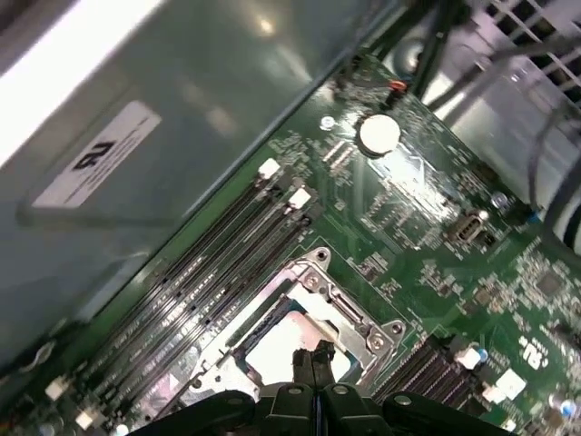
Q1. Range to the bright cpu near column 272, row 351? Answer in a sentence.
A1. It's roughly 18.3 centimeters from the lens.

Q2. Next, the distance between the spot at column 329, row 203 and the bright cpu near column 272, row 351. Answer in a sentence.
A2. I get 8.1 centimeters.

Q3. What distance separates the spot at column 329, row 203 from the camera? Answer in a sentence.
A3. It's 19.2 centimeters away.

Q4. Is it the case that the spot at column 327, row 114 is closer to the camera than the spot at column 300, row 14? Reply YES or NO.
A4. NO.

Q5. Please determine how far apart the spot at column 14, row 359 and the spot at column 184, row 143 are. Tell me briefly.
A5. Around 12.7 centimeters.

